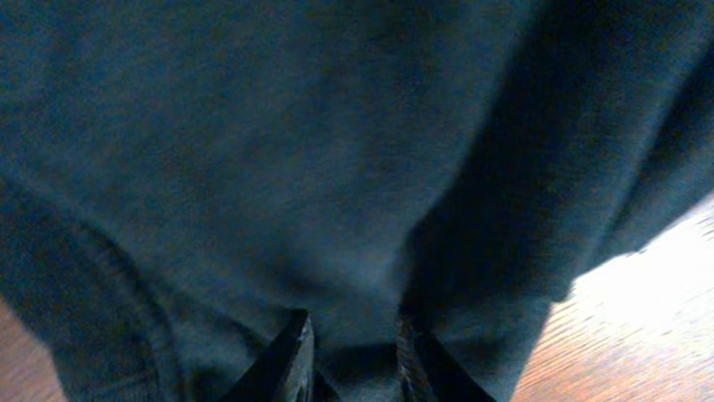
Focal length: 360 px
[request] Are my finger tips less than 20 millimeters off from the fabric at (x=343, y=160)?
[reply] No
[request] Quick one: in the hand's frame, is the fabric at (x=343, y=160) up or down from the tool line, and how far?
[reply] Up: 42 millimeters
